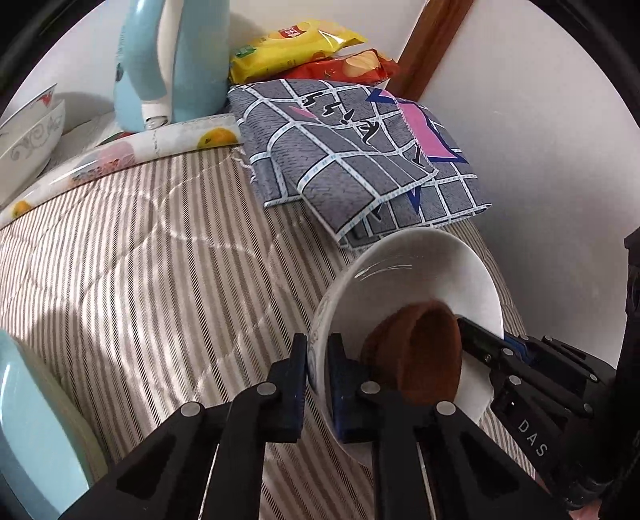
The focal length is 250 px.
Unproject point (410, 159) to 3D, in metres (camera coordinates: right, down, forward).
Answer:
(0.101, -0.126, 0.226)

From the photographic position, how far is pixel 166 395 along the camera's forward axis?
0.371 feet

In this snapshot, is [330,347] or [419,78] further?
[419,78]

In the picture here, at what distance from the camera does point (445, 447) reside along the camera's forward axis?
0.051 meters

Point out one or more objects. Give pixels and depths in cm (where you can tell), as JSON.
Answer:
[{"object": "white bowl", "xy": [420, 272], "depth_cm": 13.5}, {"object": "light blue plate", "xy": [36, 432]}, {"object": "striped quilt", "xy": [140, 260], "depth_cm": 14.3}]

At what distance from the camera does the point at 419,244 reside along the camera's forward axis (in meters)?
0.120

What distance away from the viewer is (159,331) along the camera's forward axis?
128mm

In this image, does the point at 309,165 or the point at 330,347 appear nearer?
the point at 330,347

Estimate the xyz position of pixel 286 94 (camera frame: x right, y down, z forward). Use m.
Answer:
(-0.027, -0.167, 0.178)

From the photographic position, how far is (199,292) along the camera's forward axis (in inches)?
5.79

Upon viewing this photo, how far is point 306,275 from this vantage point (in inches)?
6.83

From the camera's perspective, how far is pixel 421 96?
14.85 inches

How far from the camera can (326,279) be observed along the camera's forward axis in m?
0.176

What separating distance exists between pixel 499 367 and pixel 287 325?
130 millimetres

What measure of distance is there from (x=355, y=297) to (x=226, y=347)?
8.1 cm

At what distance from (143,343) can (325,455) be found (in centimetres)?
13.1

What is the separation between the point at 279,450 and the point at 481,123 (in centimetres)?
51.4

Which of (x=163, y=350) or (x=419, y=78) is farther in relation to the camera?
(x=419, y=78)
